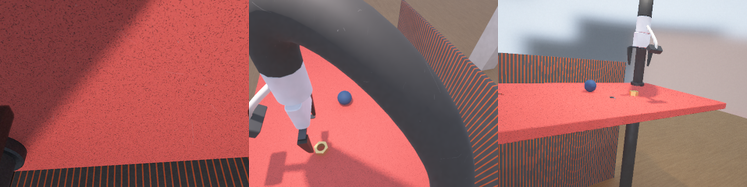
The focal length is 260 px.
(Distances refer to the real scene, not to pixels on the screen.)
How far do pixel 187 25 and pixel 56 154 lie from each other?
300 millimetres

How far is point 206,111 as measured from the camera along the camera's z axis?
348 mm

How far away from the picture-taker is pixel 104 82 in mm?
306

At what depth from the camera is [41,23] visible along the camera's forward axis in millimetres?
247

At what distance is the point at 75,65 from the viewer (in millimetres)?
287

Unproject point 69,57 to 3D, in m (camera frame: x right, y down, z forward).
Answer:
(-0.058, -0.037, 0.279)

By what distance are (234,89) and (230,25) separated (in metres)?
0.10

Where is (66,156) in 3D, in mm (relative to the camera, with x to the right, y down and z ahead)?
(-95, 103, 439)

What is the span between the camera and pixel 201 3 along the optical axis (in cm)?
23.0

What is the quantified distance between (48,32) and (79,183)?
57.6 centimetres

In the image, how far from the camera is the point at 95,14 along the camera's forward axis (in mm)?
239

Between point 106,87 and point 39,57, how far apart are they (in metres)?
0.08

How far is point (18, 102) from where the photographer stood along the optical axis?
1.098 ft

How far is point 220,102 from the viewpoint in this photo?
334 millimetres

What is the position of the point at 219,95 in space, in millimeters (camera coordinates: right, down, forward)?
(118, 3, 324)

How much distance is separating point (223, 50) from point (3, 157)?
1.081 feet

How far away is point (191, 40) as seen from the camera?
0.26 meters
